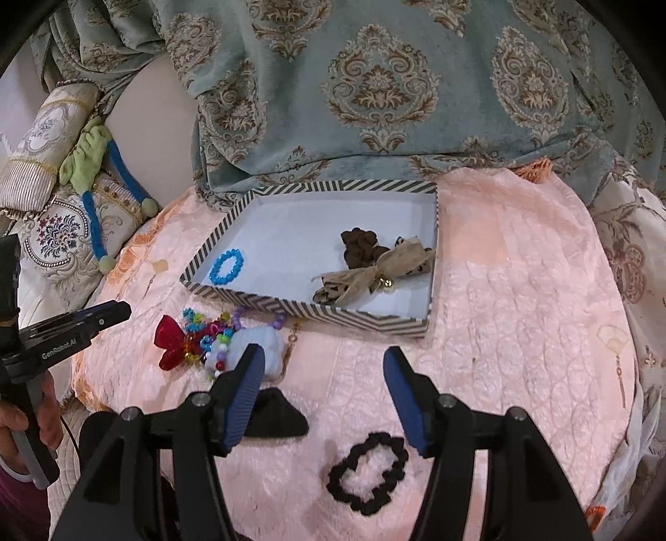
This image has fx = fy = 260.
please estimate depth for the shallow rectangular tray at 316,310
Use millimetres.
About 243 millimetres from the camera.
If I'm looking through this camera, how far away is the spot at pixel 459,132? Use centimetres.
It's about 33.4 centimetres away.
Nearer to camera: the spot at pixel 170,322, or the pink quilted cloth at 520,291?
The pink quilted cloth at 520,291 sits closer.
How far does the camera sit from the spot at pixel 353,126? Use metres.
Depth: 0.391 metres.
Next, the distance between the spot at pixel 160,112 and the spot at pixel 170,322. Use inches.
Best guess: 25.5 inches.
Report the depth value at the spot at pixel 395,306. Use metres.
The camera is 0.255 metres from the spot at pixel 395,306.
